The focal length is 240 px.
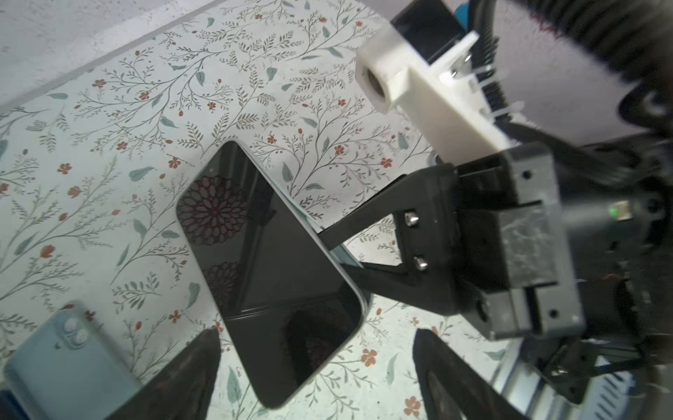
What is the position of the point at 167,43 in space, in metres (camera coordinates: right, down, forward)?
(-0.264, -0.275, 0.420)

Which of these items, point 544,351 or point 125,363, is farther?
point 544,351

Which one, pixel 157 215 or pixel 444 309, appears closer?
pixel 444 309

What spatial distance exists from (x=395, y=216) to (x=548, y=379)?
12.25 inches

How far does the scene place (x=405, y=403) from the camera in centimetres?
25.9

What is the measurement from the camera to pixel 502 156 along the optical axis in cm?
8.4

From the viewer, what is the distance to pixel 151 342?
25.9cm

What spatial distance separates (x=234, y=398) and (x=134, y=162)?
314 millimetres

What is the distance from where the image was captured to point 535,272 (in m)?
0.079

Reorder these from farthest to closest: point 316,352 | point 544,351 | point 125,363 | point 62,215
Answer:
point 62,215 → point 544,351 → point 125,363 → point 316,352

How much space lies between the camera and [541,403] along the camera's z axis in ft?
0.881

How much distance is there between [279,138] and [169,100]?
18.5 cm

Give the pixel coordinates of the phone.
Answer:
[262,261]

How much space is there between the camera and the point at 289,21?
1.532 feet

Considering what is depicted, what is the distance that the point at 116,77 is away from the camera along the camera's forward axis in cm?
38.5

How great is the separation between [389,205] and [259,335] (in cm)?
8.8

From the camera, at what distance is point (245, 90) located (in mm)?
396

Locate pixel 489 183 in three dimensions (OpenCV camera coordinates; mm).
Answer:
(68, -9, 92)
